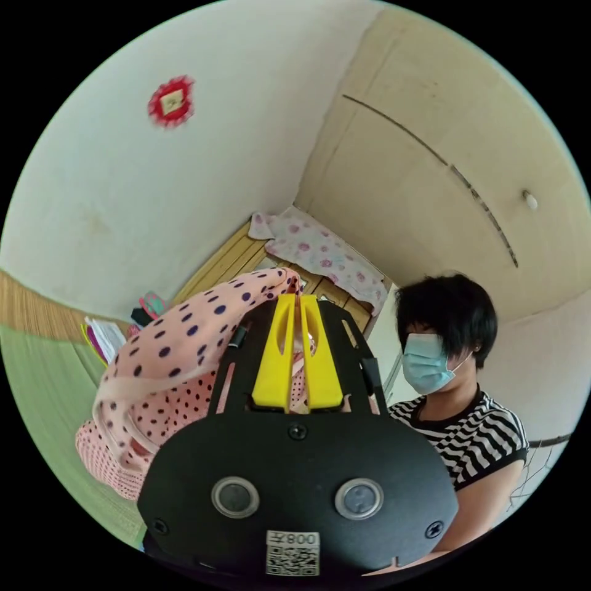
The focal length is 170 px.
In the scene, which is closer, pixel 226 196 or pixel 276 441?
pixel 276 441

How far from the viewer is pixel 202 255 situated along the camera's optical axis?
1.43 metres

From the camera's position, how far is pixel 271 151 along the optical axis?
43.71 inches

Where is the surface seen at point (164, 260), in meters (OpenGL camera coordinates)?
(-0.960, 0.289, -1.017)

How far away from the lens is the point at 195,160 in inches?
26.77

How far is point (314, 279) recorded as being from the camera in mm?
1814

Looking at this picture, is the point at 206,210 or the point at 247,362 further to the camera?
the point at 206,210

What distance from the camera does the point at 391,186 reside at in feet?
4.53

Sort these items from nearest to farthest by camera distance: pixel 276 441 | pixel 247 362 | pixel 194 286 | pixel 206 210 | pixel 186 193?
pixel 276 441 < pixel 247 362 < pixel 186 193 < pixel 206 210 < pixel 194 286

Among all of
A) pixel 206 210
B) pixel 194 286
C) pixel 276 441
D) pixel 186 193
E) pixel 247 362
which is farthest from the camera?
pixel 194 286

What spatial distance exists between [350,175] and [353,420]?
2.08 m

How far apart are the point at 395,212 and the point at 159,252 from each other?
7.198 ft

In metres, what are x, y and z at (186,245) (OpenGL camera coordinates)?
(-0.858, 0.421, -1.138)

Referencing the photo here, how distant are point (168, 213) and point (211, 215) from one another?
0.41 metres

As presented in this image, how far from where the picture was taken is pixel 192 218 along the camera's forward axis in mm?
1009

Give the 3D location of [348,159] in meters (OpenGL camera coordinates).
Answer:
(0.518, 1.436, -1.383)

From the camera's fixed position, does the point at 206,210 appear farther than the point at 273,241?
No

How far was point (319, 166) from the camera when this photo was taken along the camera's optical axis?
5.283 ft

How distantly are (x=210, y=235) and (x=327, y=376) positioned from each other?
160.1 centimetres

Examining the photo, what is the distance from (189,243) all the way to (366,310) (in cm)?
183.4

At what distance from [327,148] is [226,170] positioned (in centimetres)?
114.0

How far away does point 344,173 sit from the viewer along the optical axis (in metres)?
1.54

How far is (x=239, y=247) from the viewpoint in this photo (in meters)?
1.71
